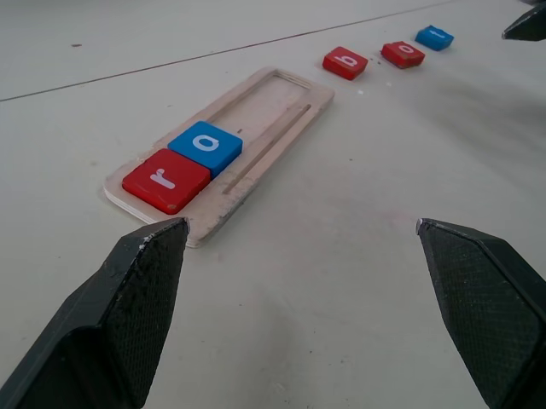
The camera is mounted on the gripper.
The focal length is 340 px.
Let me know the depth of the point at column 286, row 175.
~18.6 cm
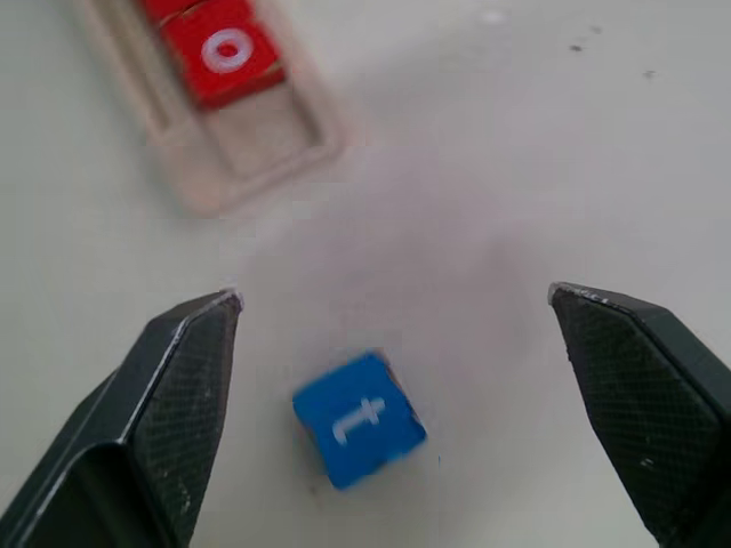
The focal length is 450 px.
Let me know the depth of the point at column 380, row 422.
~12.1 cm
